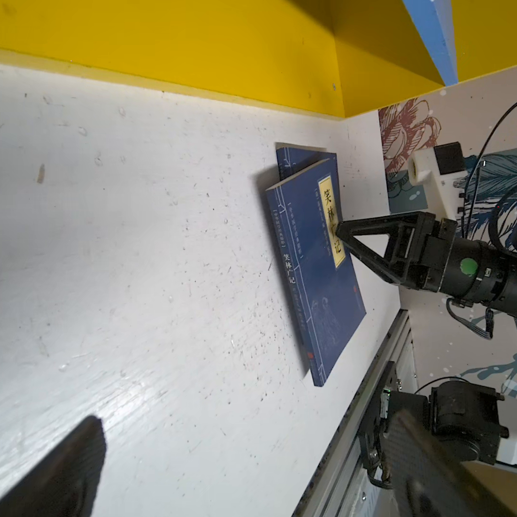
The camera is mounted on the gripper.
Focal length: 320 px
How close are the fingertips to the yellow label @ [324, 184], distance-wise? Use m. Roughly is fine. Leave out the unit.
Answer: 0.29
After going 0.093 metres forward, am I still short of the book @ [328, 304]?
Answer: yes
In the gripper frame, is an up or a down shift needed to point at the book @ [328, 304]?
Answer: down
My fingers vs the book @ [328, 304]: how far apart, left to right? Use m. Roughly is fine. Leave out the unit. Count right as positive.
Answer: 0.09
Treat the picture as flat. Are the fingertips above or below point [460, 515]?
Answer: above
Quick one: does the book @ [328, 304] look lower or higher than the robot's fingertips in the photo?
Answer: higher
